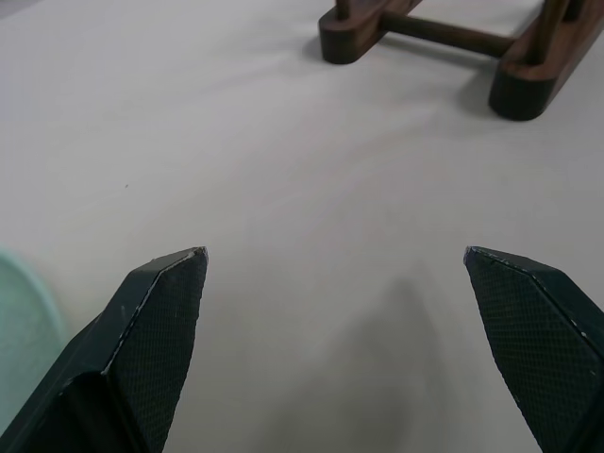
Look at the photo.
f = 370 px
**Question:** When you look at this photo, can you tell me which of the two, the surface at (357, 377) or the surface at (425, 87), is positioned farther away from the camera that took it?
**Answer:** The surface at (425, 87)

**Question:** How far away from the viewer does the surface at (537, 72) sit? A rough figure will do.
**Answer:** 16 centimetres

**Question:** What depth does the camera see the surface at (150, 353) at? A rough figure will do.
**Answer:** 7 centimetres

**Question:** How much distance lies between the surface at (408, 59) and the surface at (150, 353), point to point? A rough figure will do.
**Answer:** 19 centimetres

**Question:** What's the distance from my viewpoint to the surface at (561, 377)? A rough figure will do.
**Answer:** 6 centimetres

